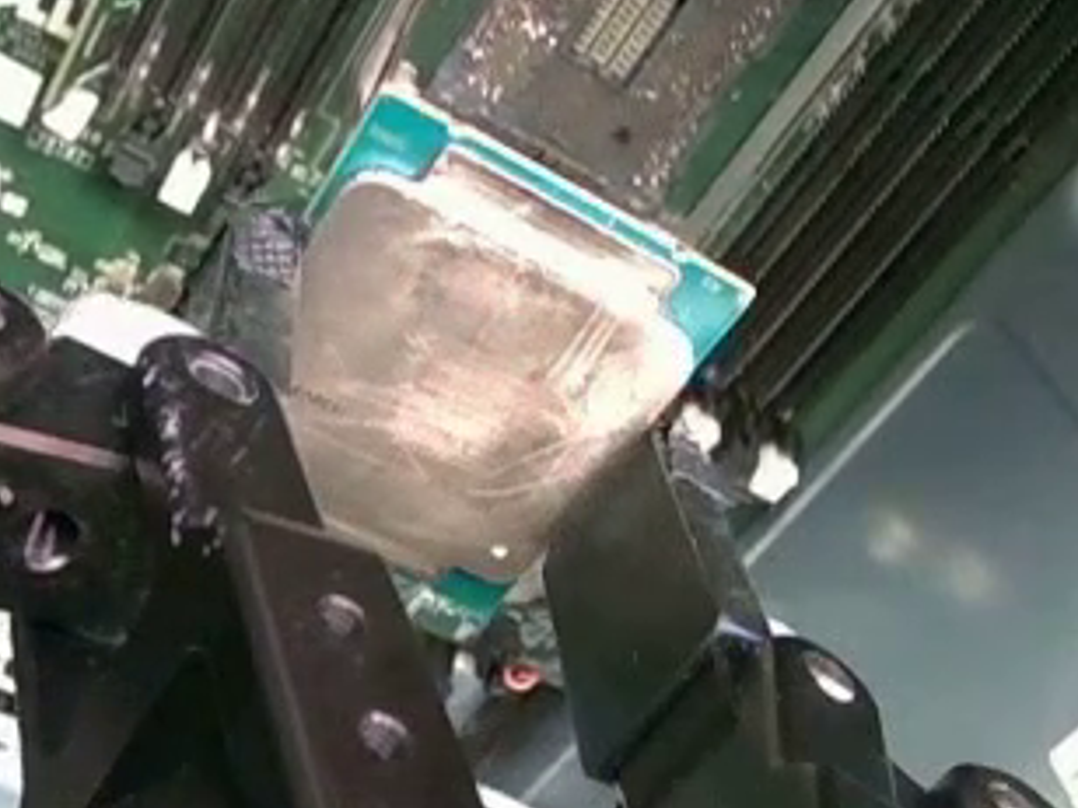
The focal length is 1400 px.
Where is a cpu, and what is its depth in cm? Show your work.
Location: (488, 362)
Endpoints: (298, 265), (608, 456)
Apparent size = √((608 − 298)² + (456 − 265)²) = 364 px
Real size ≈ 3.9 cm
Depth = focal length × real size / apparent size = 1400 × 3.9 / 364 = 15.0 cm
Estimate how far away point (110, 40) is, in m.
0.239
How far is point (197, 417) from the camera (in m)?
0.107
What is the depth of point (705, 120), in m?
0.260
